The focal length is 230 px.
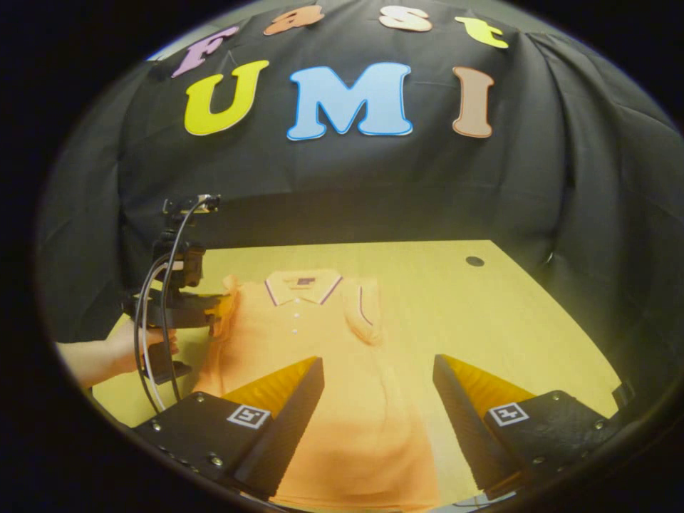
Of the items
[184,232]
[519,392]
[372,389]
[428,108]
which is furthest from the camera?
[184,232]

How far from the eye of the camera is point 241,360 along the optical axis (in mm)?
309

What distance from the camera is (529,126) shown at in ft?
1.438

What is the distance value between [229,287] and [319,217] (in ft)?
1.102

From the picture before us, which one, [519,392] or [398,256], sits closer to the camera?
[519,392]

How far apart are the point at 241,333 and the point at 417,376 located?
30.6 centimetres

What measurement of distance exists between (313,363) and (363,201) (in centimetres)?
56.4

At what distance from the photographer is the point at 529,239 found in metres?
0.612

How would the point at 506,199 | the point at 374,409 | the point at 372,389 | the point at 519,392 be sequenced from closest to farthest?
1. the point at 519,392
2. the point at 374,409
3. the point at 372,389
4. the point at 506,199

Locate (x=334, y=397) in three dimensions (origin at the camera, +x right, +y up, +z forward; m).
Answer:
(-0.019, -0.215, 0.252)

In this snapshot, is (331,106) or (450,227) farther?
(450,227)

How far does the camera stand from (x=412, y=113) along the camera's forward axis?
493mm

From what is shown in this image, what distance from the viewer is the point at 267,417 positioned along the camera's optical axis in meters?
0.066

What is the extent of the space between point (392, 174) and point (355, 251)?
10.66 inches

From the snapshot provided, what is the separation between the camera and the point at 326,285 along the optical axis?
0.477m

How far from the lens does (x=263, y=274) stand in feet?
1.795

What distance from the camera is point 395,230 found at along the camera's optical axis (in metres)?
0.673

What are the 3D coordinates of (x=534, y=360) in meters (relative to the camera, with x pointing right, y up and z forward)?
(0.317, -0.204, 0.240)

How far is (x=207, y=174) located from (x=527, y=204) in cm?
105.8

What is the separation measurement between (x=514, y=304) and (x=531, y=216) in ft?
1.472

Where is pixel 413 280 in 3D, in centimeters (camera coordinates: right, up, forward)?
(16.2, -6.2, 49.6)

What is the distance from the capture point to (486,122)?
472mm
